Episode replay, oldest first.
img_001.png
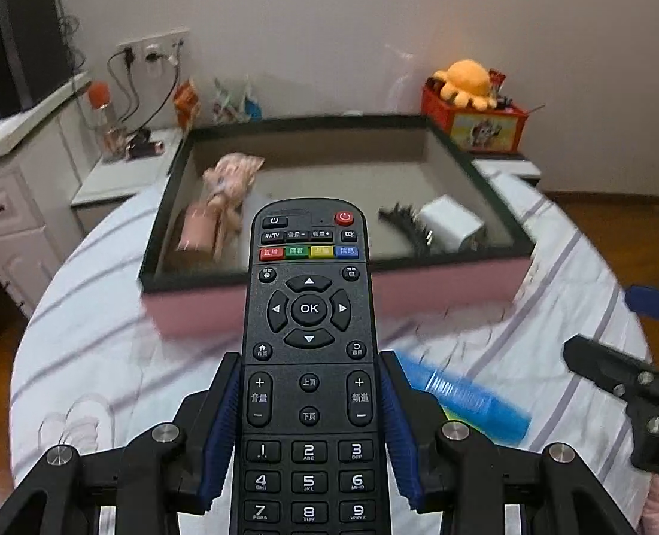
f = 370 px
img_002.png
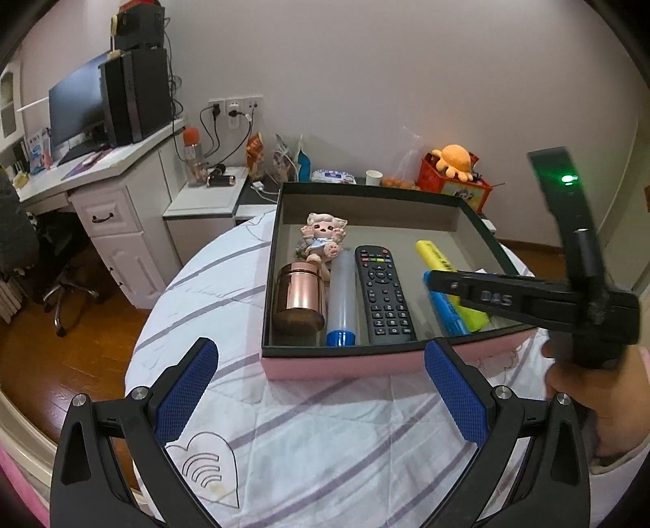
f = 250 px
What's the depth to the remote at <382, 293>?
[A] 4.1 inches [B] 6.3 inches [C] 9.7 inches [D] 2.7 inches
[C] 9.7 inches
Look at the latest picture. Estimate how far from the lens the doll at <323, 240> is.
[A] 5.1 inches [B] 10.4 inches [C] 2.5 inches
[B] 10.4 inches
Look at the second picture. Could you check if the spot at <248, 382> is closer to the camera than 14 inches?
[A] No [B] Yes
[B] Yes
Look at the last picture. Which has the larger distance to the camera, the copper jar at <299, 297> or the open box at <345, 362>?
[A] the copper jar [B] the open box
[A] the copper jar
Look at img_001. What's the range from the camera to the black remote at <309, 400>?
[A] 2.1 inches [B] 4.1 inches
[B] 4.1 inches
